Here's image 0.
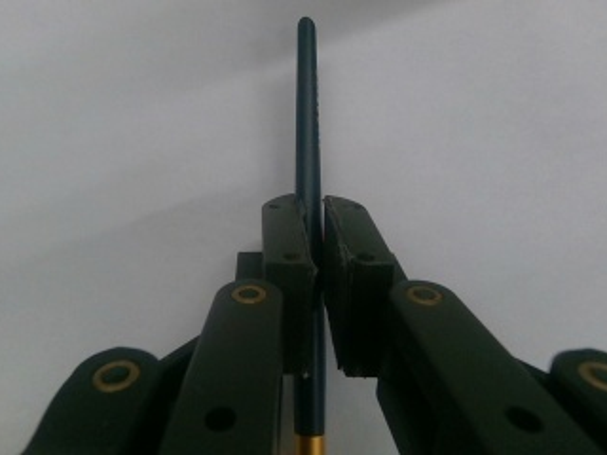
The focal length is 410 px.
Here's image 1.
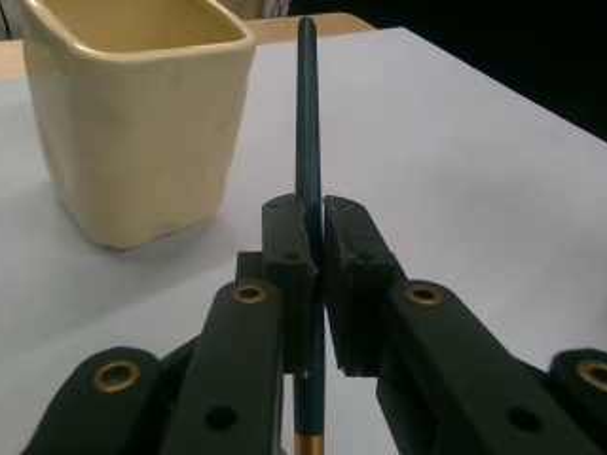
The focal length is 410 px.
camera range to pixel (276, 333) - 6.5 cm
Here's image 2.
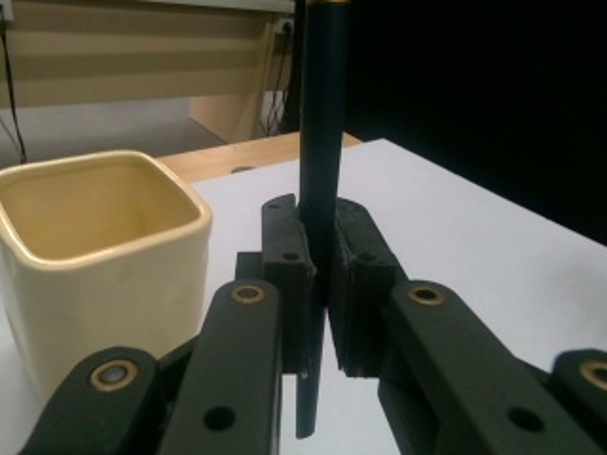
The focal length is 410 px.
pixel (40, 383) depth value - 18.1 cm
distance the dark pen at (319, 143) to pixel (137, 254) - 10.0 cm
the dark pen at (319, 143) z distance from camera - 8.8 cm
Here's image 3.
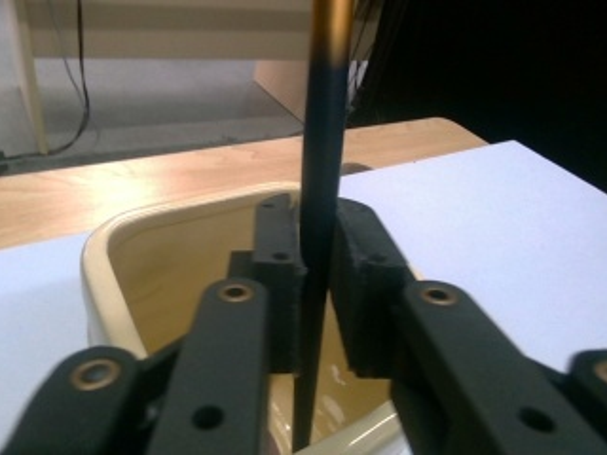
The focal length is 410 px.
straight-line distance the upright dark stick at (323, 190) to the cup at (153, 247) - 5.9 cm
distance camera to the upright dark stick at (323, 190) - 9.2 cm
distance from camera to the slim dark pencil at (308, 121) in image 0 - 11.9 cm
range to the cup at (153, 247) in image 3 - 12.1 cm
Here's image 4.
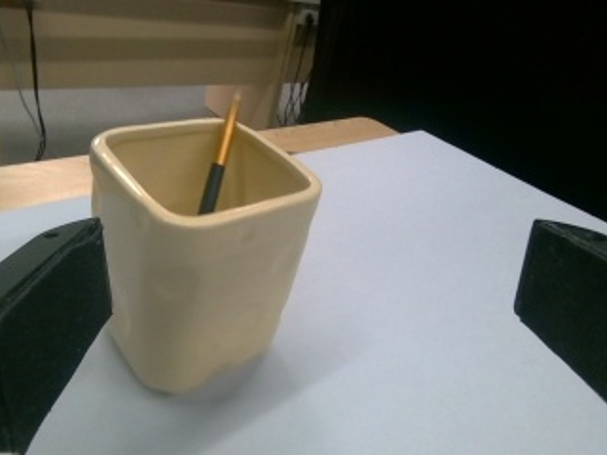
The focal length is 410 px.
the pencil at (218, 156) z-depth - 21.1 cm
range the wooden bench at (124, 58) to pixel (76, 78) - 18.5 cm
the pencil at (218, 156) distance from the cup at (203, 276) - 7.9 cm
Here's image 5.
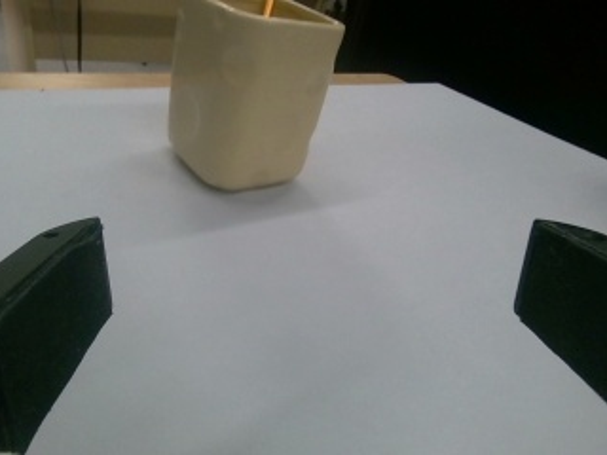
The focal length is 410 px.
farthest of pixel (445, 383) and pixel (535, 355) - pixel (535, 355)
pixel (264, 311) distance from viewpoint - 19.9 cm
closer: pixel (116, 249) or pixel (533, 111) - pixel (116, 249)
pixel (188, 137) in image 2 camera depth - 210.8 cm
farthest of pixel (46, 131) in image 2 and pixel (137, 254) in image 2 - pixel (46, 131) in image 2
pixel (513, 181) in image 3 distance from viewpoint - 45.2 cm
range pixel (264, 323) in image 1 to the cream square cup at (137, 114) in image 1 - 12.2 cm
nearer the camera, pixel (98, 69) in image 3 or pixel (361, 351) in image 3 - pixel (361, 351) in image 3
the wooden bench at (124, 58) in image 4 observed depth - 143.7 cm
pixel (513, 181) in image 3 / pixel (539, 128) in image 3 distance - 64.5 cm
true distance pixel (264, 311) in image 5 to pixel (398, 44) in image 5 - 136.2 cm
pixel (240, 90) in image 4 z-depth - 204.9 cm
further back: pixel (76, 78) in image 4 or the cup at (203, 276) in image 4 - pixel (76, 78) in image 4
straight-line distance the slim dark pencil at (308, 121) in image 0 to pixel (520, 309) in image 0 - 8.4 cm
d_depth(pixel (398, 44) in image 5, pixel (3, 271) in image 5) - 129.5 cm
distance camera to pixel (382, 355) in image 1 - 8.3 cm
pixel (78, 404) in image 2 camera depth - 5.2 cm
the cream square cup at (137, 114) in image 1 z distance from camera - 15.5 cm
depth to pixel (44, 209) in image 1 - 21.8 cm
